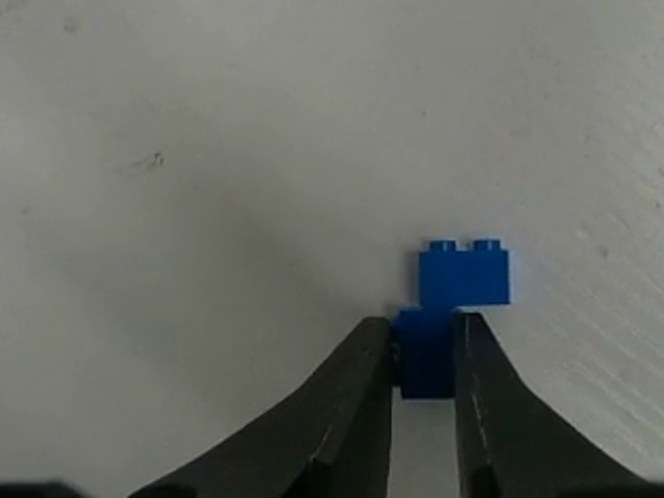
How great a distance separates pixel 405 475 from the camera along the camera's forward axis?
154mm

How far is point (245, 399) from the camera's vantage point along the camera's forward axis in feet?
0.528

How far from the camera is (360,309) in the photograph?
155 mm

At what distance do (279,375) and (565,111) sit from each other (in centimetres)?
7.1

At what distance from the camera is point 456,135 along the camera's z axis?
0.151 m

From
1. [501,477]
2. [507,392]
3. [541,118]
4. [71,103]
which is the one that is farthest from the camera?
[71,103]

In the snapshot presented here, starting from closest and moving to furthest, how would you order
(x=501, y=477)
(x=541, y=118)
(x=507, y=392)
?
1. (x=501, y=477)
2. (x=507, y=392)
3. (x=541, y=118)

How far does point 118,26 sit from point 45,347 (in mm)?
63

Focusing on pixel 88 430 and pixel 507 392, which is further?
pixel 88 430

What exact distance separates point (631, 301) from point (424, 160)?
1.76 inches

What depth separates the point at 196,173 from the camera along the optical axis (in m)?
0.162

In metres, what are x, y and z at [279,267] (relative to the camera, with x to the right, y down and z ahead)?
(-0.009, 0.003, 0.159)

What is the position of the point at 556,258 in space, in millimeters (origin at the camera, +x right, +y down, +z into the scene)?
(40, 2, 147)

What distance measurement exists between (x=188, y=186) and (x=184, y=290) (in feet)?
0.064

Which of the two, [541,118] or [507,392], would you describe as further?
[541,118]

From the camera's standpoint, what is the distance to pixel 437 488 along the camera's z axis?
15.3 centimetres

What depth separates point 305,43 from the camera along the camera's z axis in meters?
0.157

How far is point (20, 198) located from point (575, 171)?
0.106 meters

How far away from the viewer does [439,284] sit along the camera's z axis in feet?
0.480

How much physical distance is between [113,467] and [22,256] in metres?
0.044

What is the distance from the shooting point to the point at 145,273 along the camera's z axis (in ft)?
0.542

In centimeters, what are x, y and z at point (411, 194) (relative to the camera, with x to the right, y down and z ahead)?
(1.5, -1.0, 15.3)

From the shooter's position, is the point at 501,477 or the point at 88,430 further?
the point at 88,430
